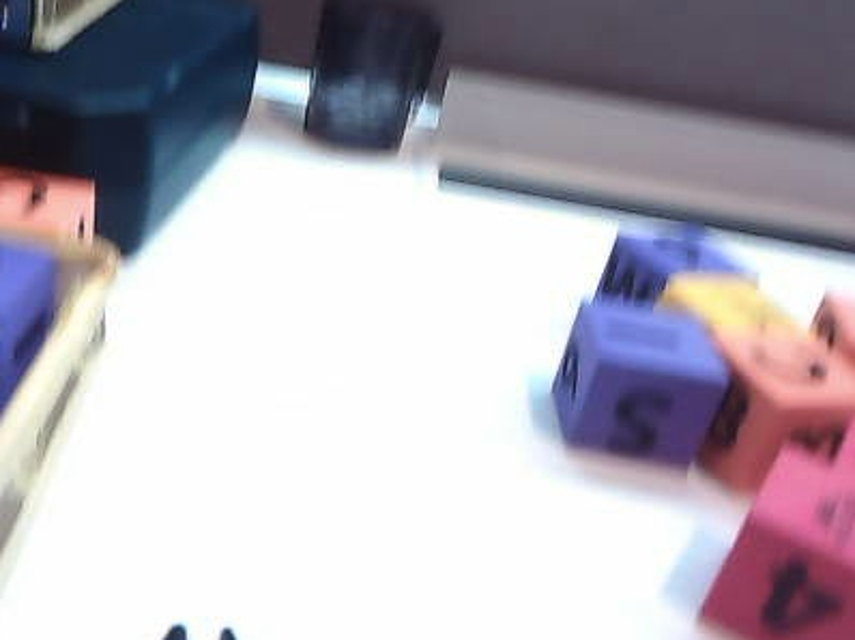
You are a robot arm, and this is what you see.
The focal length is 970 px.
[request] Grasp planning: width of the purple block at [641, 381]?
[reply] ~0.06 meters
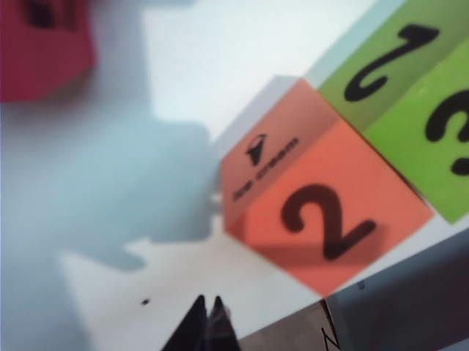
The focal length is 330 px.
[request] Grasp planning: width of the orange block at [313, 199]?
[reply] ~0.07 meters
